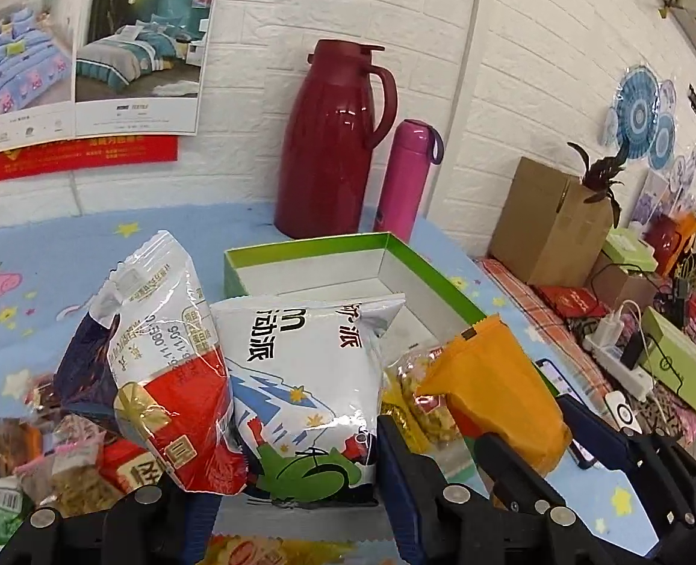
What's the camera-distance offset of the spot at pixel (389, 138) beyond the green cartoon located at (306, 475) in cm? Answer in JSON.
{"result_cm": 54.3}
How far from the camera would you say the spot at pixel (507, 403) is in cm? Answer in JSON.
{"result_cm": 15.4}
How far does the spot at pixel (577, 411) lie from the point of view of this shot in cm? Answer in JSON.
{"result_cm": 16.0}
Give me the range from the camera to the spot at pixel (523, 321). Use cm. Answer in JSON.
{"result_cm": 48.5}
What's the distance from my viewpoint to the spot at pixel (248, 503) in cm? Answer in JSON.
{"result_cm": 9.5}
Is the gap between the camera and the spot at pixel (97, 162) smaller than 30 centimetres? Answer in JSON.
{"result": false}
